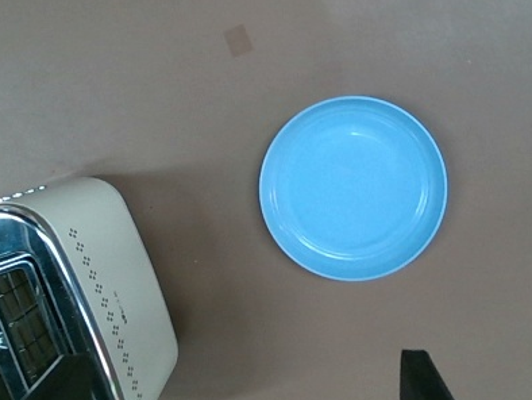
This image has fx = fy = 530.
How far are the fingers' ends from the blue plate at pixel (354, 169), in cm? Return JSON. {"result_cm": 42}
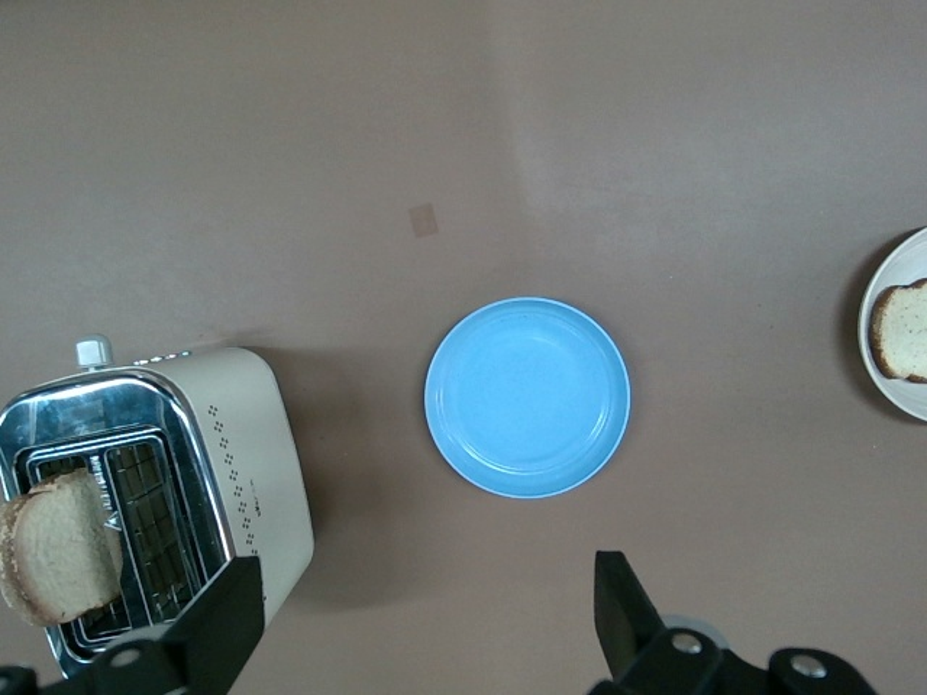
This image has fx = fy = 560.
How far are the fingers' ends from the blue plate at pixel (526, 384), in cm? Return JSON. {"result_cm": 40}
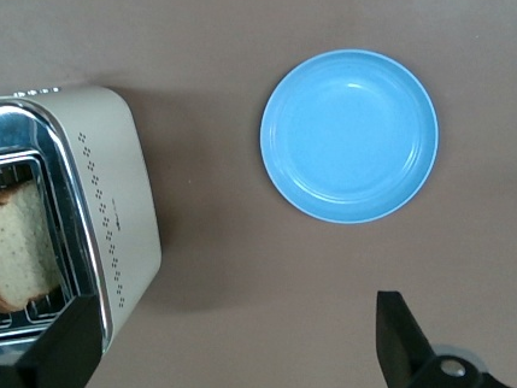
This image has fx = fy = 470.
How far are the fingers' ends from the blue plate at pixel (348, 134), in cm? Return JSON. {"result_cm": 39}
